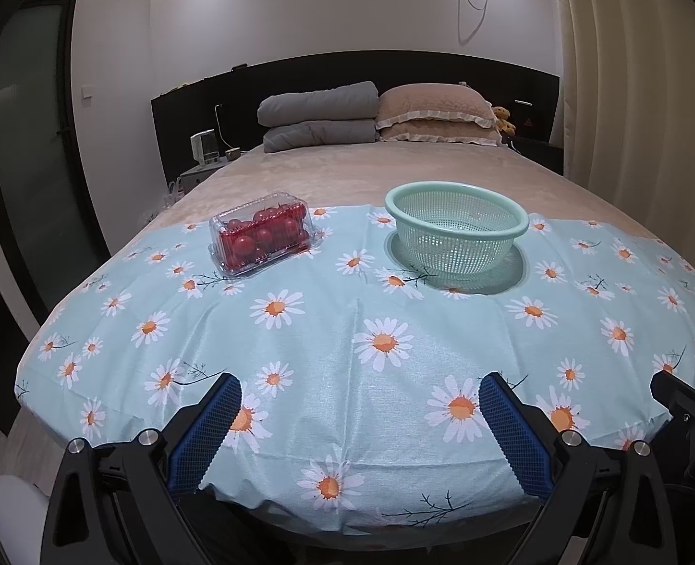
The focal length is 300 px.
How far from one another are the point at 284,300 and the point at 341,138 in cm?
129.3

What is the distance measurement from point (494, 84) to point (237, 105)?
5.728 feet

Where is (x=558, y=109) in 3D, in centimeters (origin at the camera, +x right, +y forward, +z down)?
(144.7, 140.4, -123.0)

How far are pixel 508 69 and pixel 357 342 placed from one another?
216.4 cm

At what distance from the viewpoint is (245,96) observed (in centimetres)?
164.8

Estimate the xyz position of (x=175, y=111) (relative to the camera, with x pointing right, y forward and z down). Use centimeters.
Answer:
(-131.4, 169.1, -129.8)

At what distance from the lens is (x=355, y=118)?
1.380 m

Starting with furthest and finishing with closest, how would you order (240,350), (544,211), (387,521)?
(544,211) → (240,350) → (387,521)

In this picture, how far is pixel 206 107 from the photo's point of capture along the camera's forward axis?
66.32 inches

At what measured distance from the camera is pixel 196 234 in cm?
56.6

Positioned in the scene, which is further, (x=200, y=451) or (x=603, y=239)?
(x=603, y=239)

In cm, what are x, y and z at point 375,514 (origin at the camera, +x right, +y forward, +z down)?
(2.0, 18.4, 18.6)

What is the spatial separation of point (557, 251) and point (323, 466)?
1.551 ft

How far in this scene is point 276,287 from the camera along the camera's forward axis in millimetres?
375

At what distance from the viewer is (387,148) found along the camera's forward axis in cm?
120.1

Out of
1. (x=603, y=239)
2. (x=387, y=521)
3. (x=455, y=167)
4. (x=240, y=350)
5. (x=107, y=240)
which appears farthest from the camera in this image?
(x=107, y=240)

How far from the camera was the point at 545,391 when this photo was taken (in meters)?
0.223

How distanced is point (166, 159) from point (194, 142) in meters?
0.647

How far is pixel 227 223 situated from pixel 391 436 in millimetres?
372

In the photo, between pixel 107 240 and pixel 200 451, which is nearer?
pixel 200 451

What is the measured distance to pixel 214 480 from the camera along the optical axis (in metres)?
0.200

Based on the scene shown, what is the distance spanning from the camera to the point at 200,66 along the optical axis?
5.010 ft

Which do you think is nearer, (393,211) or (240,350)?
(240,350)
